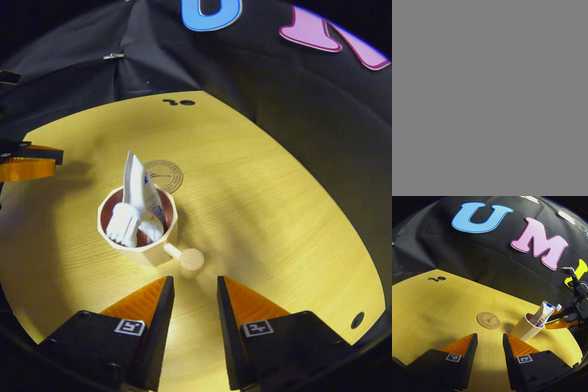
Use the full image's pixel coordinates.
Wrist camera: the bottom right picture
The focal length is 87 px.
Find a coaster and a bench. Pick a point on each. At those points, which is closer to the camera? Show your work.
Coaster: pixel (488, 320), depth ≈ 30.0 cm
Bench: pixel (427, 310), depth ≈ 21.7 cm
Depths: 21.7 < 30.0
Closer to the camera: bench
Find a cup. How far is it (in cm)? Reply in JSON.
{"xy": [526, 329], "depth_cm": 21.7}
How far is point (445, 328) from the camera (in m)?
0.20
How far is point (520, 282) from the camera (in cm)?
54.2
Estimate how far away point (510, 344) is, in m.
0.11
